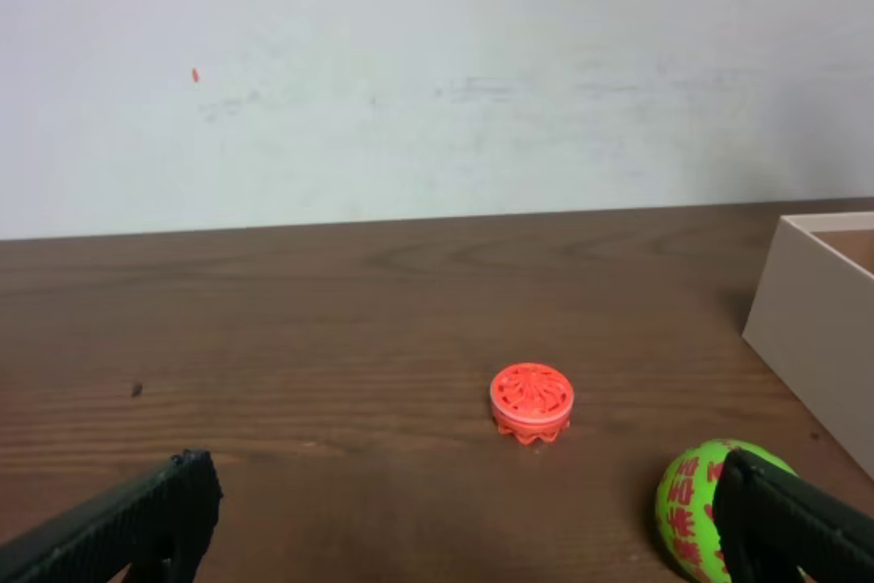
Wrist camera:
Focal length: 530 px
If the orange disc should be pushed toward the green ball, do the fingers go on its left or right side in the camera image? left
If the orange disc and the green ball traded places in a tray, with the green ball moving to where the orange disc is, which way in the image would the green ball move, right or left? left
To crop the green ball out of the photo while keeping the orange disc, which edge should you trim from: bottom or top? bottom
